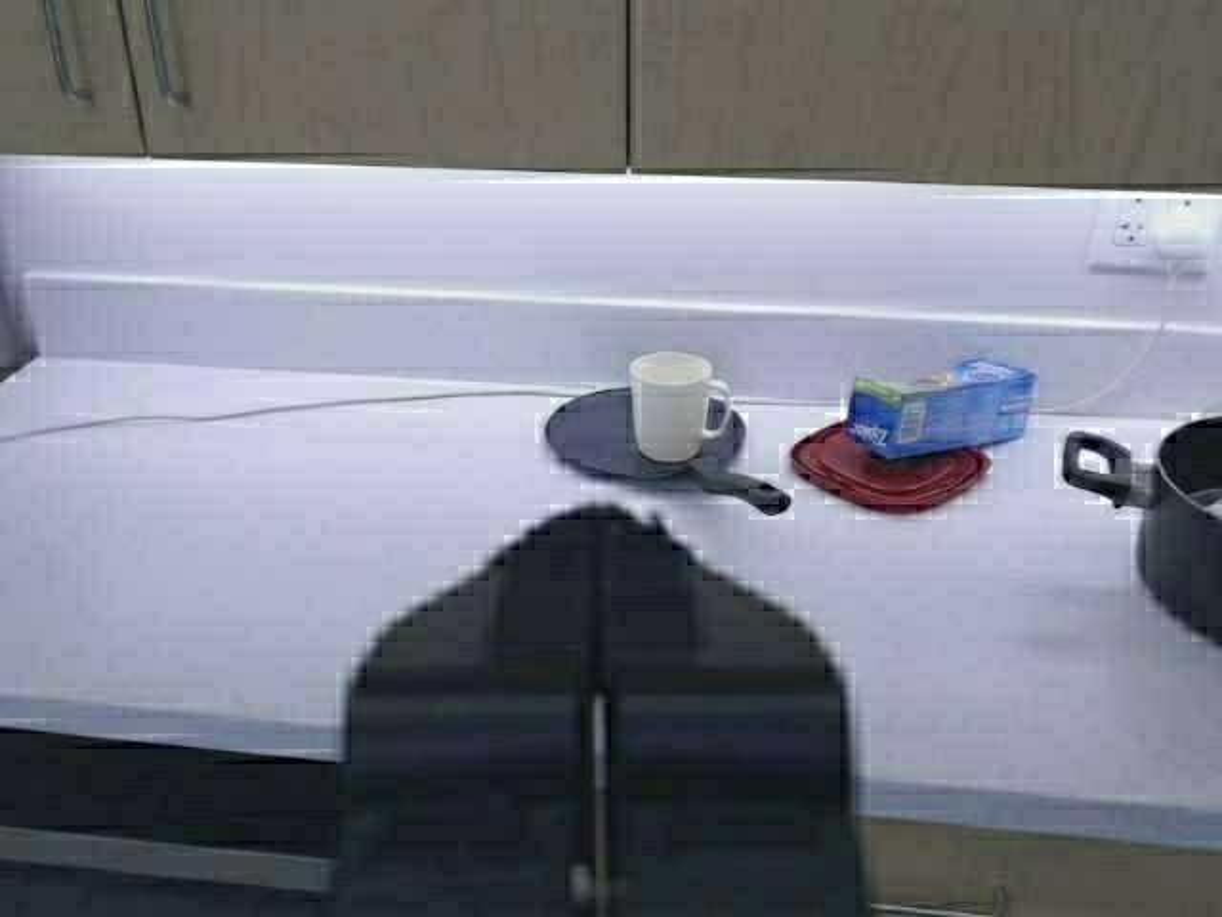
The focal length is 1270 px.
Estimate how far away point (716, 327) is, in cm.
123.6
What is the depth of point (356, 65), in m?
0.883
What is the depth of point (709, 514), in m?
1.074
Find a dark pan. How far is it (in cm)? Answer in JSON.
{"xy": [631, 446], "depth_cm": 117.1}
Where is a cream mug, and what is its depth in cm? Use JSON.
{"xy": [673, 405], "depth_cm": 110.8}
